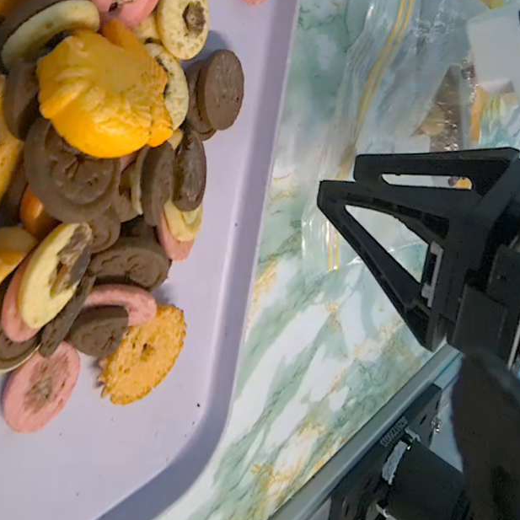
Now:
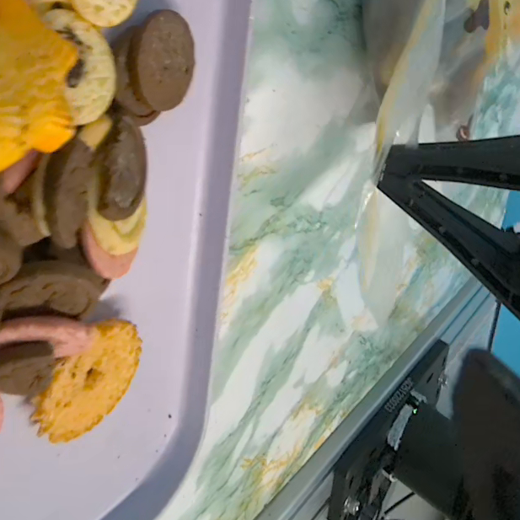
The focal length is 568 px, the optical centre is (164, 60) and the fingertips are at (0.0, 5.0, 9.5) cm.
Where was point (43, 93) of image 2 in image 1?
[157, 101]
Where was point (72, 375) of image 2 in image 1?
[132, 345]
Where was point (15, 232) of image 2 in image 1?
[118, 209]
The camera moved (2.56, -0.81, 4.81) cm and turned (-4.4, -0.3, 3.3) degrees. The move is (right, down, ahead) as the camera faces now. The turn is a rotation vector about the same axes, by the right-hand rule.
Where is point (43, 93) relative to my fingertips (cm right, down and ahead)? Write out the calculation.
Same point in image 1: (157, 101)
Lens distortion: small
Without the rotation = (157, 101) rotated by (4.4, 0.3, -3.3) degrees = (161, 58)
Shift in x = 161 − 43 = 118 px
Pixels from centre = 161 − 164 = -3 px
Depth = (focal length × move right − pixels from centre × move ahead) / shift = (568 × 2.56 − (-3) × 4.81) / 118 = (1454.08 − (-14.43)) / 118 = 1468.51 / 118 = 12.4 cm
Right of the camera = (x − centre x) × depth / focal length = (43 − 164) × 12.4 / 568 = -2.6 cm
Down from the camera = (y − centre y) × depth / focal length = (93 − 60) × 12.4 / 568 = 0.7 cm
Offset = (right, down, depth) − fingertips = (-2.6, 0.7, 12.4) − (0.0, 5.0, 9.5) = (-2.6, -4.3, 2.9) cm
Between the fingers? no
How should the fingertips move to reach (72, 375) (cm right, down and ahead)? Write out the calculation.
Same point in image 1: (132, 345)
Lens distortion: small
Without the rotation = (132, 345) rotated by (4.4, 0.3, -3.3) degrees = (151, 294)
Shift in y = 294 − 375 = -81 px
Pixels from centre = 294 − 60 = 234 px
Depth = (focal length × move down − pixels from centre × move ahead) / shift = (568 × (-0.81) − 234 × 4.81) / (-81) = (-460.08 − 1125.54) / (-81) = -1585.62 / (-81) = 19.6 cm
Right of the camera ≈ -3.2 cm
Down from the camera ≈ 10.2 cm
Offset = (right, down, depth) − fingertips = (-3.2, 10.2, 19.6) − (0.0, 5.0, 9.5) = (-3.2, 5.2, 10.1) cm
Between the fingers? no
